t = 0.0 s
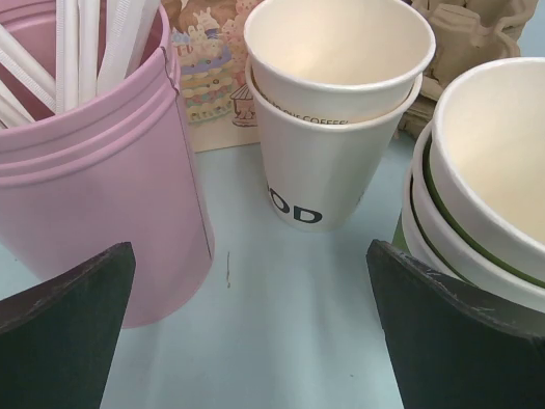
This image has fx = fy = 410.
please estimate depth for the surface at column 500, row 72 It's 149 millimeters away.
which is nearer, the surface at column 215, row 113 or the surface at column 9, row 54 Going with the surface at column 9, row 54.
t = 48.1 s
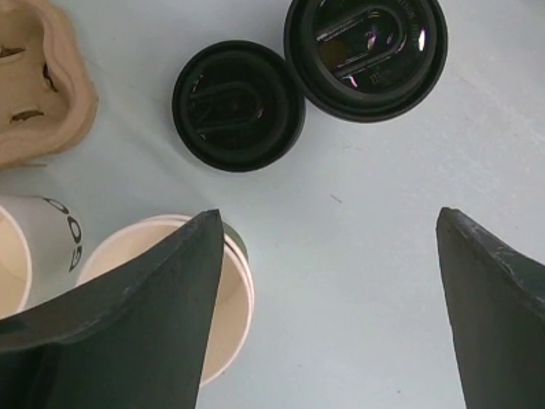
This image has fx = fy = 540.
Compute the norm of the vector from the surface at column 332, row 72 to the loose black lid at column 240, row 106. My estimate is 97 millimeters.
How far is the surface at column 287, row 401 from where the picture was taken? It's roughly 412 millimeters from the lens.
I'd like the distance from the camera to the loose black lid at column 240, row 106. 354 millimeters or so.
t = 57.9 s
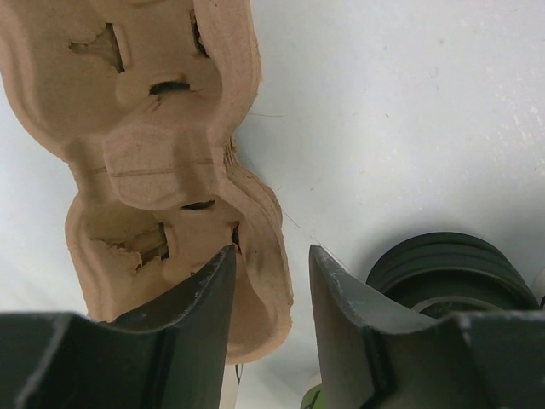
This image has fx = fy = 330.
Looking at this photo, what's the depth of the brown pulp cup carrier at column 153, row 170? Depth: 136 millimeters.
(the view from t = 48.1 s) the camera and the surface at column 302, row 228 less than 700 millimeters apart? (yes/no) yes
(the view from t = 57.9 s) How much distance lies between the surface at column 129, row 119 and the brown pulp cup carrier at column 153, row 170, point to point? 26 millimeters or so.
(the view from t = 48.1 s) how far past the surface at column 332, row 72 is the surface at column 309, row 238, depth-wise 128 millimeters, approximately.
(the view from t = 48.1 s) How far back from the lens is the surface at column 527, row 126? It's roughly 385 millimeters from the lens.
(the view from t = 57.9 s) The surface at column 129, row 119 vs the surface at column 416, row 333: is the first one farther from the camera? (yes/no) yes
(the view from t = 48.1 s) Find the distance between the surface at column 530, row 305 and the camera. About 85 millimeters.
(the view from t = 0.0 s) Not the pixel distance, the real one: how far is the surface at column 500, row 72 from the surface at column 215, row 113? 191 millimeters or so.
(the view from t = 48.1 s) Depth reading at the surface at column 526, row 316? Maybe 84 millimeters.
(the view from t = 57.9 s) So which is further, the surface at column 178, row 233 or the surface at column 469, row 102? The surface at column 178, row 233 is more distant.
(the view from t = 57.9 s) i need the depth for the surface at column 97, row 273 160 millimeters.
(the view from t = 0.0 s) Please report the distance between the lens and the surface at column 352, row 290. 250 millimeters, roughly.
